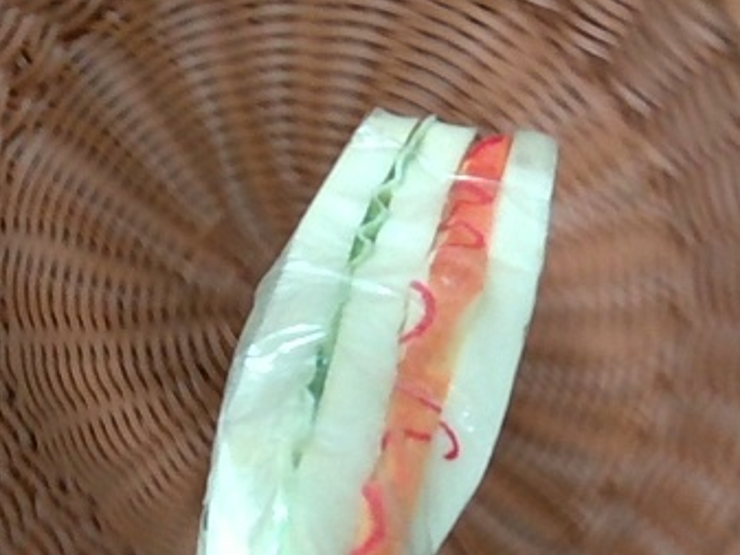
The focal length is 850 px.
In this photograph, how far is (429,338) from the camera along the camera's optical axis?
0.151 metres

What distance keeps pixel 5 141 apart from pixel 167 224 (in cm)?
5.9

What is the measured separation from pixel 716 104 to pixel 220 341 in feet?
0.522

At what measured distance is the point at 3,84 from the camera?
0.264 metres

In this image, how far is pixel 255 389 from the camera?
14.6 centimetres

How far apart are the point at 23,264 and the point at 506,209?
17.8cm

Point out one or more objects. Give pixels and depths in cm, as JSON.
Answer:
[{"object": "basket", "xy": [5, 235], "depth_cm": 27.8}]

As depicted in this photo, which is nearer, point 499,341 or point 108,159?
point 499,341

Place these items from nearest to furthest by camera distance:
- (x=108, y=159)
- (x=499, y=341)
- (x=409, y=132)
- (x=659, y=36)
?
(x=499, y=341), (x=409, y=132), (x=659, y=36), (x=108, y=159)

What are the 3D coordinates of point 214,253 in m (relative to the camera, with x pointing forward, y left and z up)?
(0.267, 0.048, 0.007)

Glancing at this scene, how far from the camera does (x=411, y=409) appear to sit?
0.474ft

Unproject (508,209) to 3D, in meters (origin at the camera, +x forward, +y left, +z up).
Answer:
(0.165, -0.027, 0.013)

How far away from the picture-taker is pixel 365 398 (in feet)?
0.470

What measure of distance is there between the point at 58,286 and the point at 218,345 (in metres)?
0.055

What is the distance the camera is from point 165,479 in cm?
27.9

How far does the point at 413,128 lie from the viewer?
0.583 ft

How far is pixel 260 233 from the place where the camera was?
265 mm

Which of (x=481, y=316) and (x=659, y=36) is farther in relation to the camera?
(x=659, y=36)
